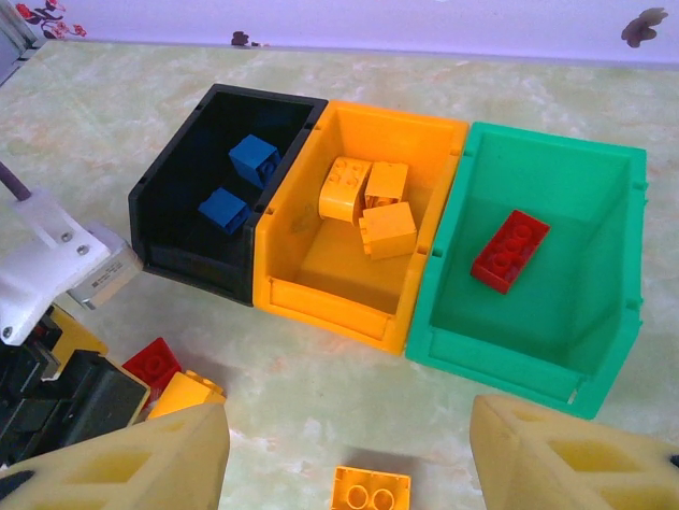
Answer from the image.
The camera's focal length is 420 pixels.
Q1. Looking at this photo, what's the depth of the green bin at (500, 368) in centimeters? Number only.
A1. 27

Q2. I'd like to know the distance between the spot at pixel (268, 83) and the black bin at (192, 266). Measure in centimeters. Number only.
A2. 28

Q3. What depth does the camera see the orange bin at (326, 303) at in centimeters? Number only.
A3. 30

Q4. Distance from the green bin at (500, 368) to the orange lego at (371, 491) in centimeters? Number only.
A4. 11

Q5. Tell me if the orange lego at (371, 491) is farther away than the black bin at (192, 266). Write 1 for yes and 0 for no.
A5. 0

